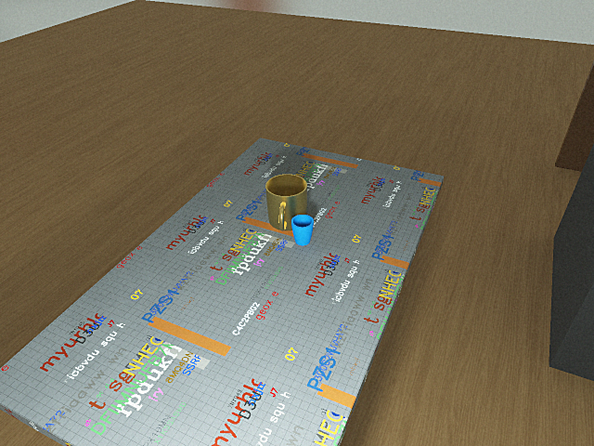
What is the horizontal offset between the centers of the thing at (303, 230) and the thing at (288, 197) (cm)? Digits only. 8.2
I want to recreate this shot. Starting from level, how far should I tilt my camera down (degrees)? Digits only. 38
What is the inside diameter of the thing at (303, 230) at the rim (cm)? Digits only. 3.8
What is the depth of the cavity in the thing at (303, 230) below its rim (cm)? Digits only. 4.3
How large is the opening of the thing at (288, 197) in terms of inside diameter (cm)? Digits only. 8.3
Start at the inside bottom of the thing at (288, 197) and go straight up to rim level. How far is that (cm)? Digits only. 8.8
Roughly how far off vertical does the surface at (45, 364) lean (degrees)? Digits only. 90
